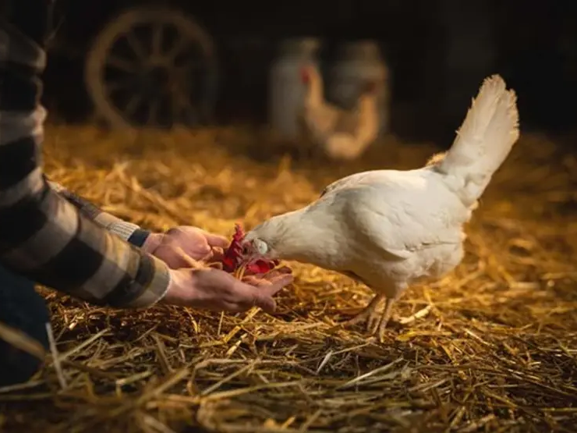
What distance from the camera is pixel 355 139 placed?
4.35 metres

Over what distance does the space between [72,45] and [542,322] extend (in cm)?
403

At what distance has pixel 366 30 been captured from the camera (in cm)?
566

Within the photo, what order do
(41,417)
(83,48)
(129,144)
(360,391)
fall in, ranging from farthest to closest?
1. (83,48)
2. (129,144)
3. (360,391)
4. (41,417)

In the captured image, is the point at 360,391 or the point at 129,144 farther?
the point at 129,144

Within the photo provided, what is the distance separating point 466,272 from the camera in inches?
104

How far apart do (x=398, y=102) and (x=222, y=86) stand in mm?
1481

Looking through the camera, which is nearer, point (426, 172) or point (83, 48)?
point (426, 172)

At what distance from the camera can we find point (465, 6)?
17.4 feet

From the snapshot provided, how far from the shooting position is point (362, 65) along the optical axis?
489cm

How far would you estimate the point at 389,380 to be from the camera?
1646 millimetres

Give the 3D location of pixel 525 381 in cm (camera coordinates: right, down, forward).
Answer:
(60, 42, 173)

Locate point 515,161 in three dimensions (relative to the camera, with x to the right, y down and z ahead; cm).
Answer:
(143, -34, 430)

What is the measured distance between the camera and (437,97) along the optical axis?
5511 millimetres

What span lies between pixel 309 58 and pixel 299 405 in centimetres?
381

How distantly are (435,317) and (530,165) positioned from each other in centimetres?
244

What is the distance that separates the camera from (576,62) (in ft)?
15.3

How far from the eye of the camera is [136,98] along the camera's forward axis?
4763mm

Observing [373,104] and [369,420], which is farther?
[373,104]

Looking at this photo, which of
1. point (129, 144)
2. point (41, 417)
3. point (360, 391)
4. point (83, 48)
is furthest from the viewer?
point (83, 48)

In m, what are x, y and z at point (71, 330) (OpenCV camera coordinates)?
(-0.55, 0.29, 1.72)

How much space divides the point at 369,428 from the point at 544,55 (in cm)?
420

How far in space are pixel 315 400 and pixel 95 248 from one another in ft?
1.88
